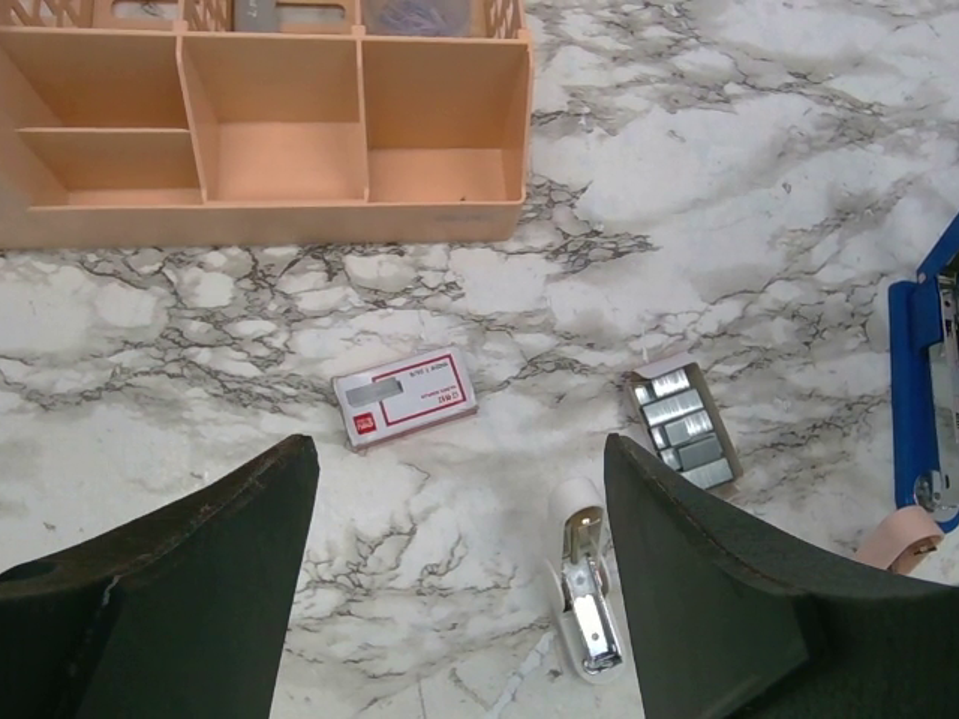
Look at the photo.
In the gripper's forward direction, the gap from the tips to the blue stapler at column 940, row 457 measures 11 cm.
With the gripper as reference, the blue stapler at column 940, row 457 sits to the right.
